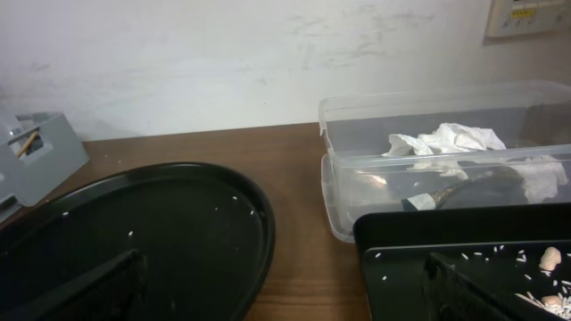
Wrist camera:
How far forward of the tool tip is the round black tray at (135,233), along the tool axis? Tell me briefly.

It's 221 mm.

Along the gripper's pointing direction, how far is the fingertip plane from the napkins at (442,141)? Tell me briefly.

That'd be 306 mm.

My fingers vs the shallow black tray at (446,241): how far apart, left to right? Tell me briefly.

My estimate is 168 mm to the right.

Relative to the hand, does the round black tray at (135,233) fall on the left or right? Tell me briefly.

left

What's the sideways correction so the jaws line up with the napkins at (442,141)? Tell me briefly.

About 220 mm to the right, I think.

